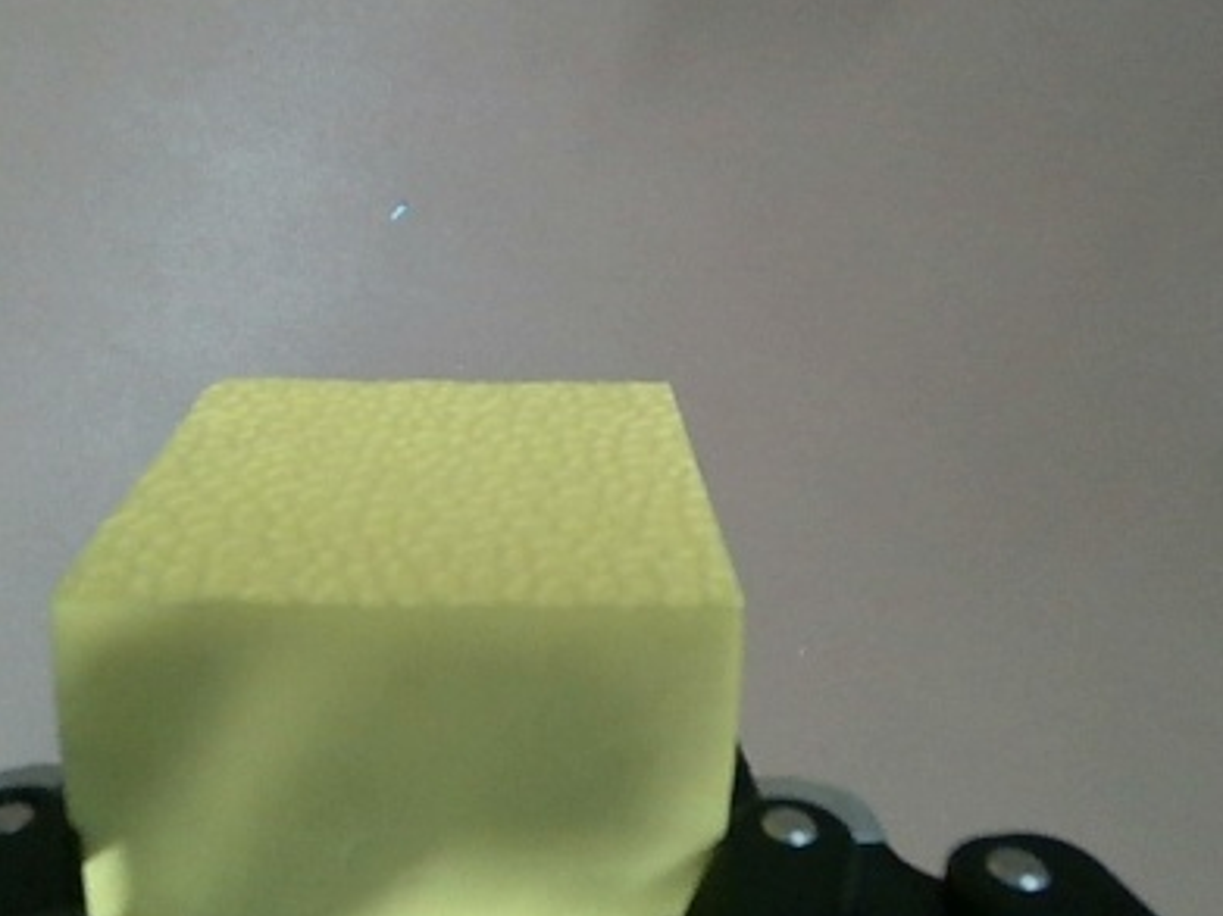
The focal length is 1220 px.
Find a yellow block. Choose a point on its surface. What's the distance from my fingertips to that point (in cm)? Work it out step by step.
Where the fingertips would meet: pixel (430, 746), depth ≈ 16.4 cm
Yellow block: pixel (395, 642), depth ≈ 10.3 cm
Ahead = object depth − fingertip depth = 10.3 − 16.4 = -6.1 cm
Right of the fingertips ≈ 0.1 cm
Down from the fingertips ≈ -3.2 cm
Straight-line distance = √(ahead² + right² + down²) = √((-6.1)² + 0.1² + (-3.2)²) = 6.9 cm
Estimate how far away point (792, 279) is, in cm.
41.6
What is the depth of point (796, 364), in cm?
42.6
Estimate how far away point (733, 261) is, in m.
0.41
